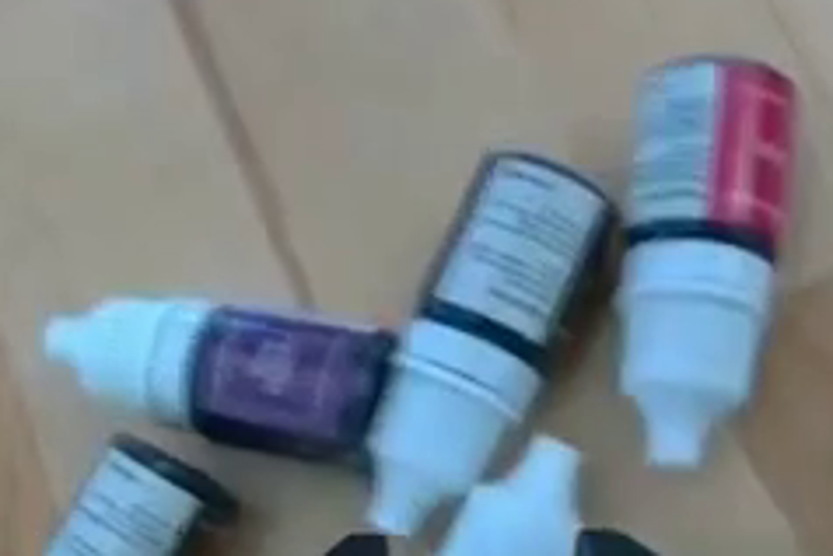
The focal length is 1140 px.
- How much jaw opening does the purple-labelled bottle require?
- about 0.016 meters
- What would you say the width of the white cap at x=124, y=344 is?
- about 0.014 meters
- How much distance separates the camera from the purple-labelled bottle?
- about 0.140 meters
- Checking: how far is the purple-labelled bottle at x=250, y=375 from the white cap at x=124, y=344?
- about 0.020 meters
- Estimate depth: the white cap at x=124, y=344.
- about 0.148 meters
